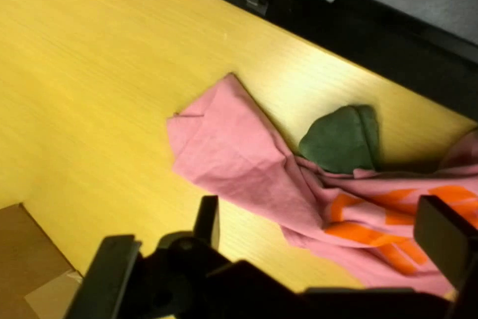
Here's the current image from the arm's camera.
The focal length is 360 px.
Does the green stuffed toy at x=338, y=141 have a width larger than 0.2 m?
no
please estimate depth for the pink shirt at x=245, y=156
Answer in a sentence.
The pink shirt at x=245, y=156 sits 0.403 m from the camera.
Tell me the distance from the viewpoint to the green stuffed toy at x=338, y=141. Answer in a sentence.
The depth of the green stuffed toy at x=338, y=141 is 0.361 m.
